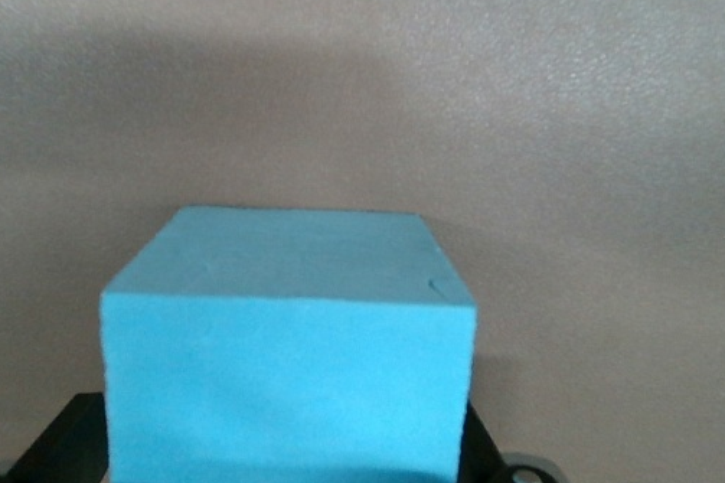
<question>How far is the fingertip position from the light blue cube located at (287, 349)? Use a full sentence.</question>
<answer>The gap between the jaw tips and the light blue cube located at (287, 349) is about 81 millimetres.</answer>
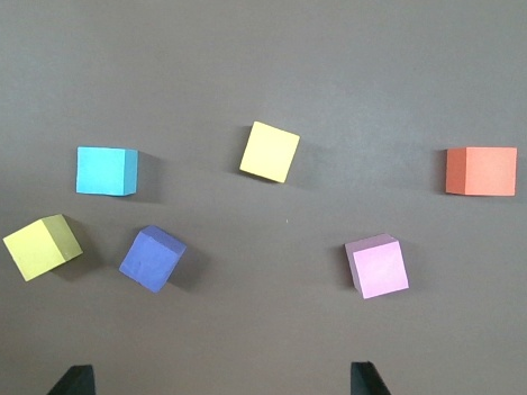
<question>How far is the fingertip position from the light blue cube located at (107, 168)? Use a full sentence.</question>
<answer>The gap between the jaw tips and the light blue cube located at (107, 168) is about 435 millimetres.</answer>
